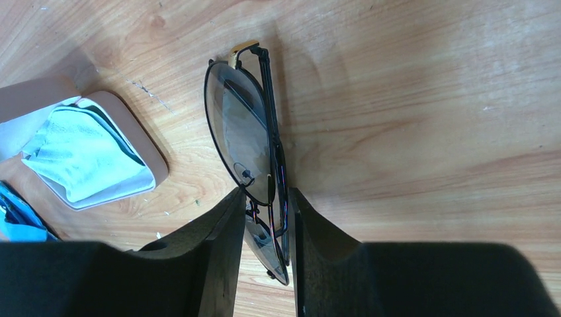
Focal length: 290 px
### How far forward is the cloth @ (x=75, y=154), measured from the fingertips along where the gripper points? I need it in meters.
0.064 meters

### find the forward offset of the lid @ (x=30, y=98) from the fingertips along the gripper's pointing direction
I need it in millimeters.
26 millimeters

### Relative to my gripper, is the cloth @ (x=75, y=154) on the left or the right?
left

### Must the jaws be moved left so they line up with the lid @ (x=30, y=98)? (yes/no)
yes

